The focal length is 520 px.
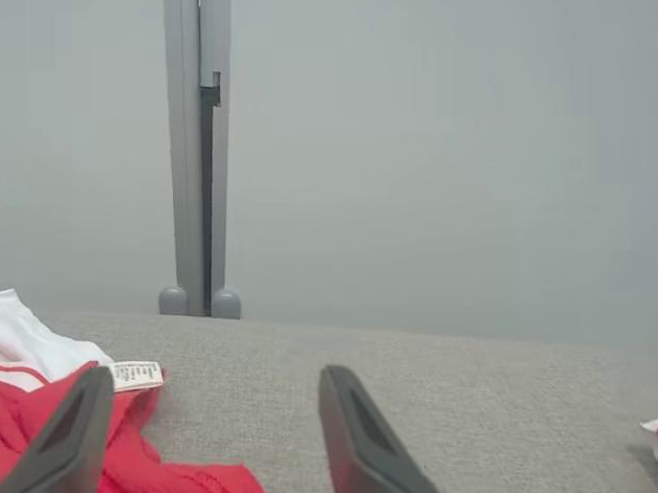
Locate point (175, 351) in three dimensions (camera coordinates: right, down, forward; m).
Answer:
(-0.095, 0.064, 0.311)

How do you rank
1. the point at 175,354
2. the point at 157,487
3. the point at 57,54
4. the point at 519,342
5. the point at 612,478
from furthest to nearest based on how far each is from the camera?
the point at 57,54, the point at 519,342, the point at 175,354, the point at 612,478, the point at 157,487

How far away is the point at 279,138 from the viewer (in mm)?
629

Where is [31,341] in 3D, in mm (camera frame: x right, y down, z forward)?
(-168, 52, 265)

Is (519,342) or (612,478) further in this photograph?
(519,342)

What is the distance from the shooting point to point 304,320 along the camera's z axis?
0.719 m

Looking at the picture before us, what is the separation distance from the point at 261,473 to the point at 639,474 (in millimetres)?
176

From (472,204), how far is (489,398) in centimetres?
38.9

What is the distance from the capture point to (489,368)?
1.131 feet

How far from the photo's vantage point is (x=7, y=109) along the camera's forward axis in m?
0.585

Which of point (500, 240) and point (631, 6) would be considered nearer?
point (631, 6)

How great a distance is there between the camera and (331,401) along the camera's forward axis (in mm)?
97

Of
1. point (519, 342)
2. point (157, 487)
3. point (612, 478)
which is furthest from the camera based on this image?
point (519, 342)

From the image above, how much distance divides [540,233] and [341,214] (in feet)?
0.756

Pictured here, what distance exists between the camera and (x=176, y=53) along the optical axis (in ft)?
1.932

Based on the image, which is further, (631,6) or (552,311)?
(552,311)

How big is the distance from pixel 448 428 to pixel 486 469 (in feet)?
0.098

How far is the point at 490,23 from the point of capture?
0.601 metres

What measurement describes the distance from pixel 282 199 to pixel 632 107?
1.217 feet

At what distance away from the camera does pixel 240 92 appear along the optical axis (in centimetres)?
60.9

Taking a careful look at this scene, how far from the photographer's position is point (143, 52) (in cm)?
58.2

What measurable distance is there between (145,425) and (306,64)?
0.469 m

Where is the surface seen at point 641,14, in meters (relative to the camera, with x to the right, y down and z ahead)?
(0.292, -0.218, 0.606)
